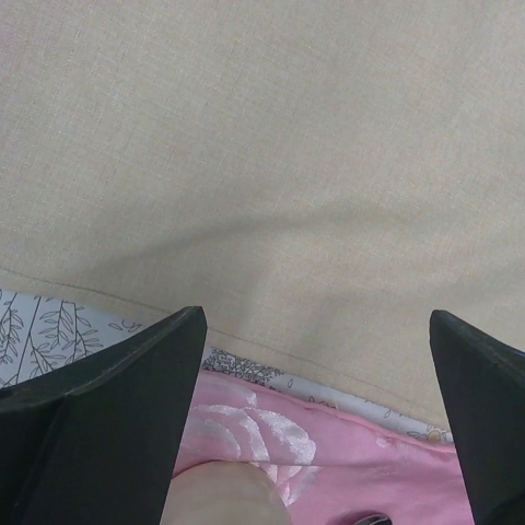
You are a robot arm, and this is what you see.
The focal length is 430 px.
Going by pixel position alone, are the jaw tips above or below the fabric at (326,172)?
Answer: Below
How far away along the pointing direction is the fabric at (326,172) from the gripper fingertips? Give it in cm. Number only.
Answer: 11.4
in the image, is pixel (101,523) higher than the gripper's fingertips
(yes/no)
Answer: No
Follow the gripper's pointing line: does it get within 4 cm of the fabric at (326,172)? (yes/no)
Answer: Yes
